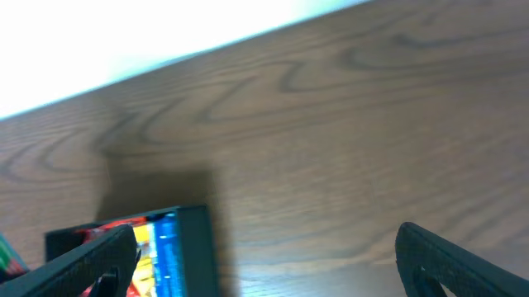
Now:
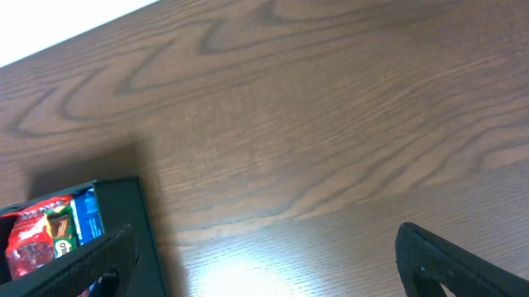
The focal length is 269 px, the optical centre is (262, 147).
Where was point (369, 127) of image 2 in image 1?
[451, 176]
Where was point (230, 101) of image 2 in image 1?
[307, 138]
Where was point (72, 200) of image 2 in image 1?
[149, 224]
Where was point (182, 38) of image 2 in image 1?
[263, 76]
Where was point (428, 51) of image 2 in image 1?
[517, 105]
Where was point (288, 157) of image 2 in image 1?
[364, 199]
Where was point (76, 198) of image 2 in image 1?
[154, 222]
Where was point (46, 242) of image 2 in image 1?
hidden
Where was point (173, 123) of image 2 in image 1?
[248, 155]
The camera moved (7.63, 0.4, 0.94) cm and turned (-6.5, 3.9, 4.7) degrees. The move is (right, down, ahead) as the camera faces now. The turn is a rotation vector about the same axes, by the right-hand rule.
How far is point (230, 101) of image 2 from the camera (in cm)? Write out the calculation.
Match in image 1: (307, 138)
Lens distortion: small
Without the rotation = (307, 138) rotated by (6.5, -3.9, -4.7) degrees = (287, 105)
Shift in x = 287 − 230 = 57 px
Pixels from centre = 287 − 262 = 25 px
Depth = (focal length × move right − pixels from centre × move ahead) ÷ shift = (269 × 7.63 − 25 × 0.94) ÷ 57 = (2052.47 − 23.5) ÷ 57 = 2028.97 ÷ 57 = 35.6 cm
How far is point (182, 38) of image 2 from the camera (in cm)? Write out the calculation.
Match in image 1: (263, 76)
Lens distortion: small
Without the rotation = (263, 76) rotated by (6.5, -3.9, -4.7) degrees = (237, 43)
Shift in x = 237 − 182 = 55 px
Pixels from centre = 237 − 262 = -25 px
Depth = (focal length × move right − pixels from centre × move ahead) ÷ shift = (269 × 7.63 − (-25) × 0.94) ÷ 55 = (2052.47 − (-23.5)) ÷ 55 = 2075.97 ÷ 55 = 37.7 cm
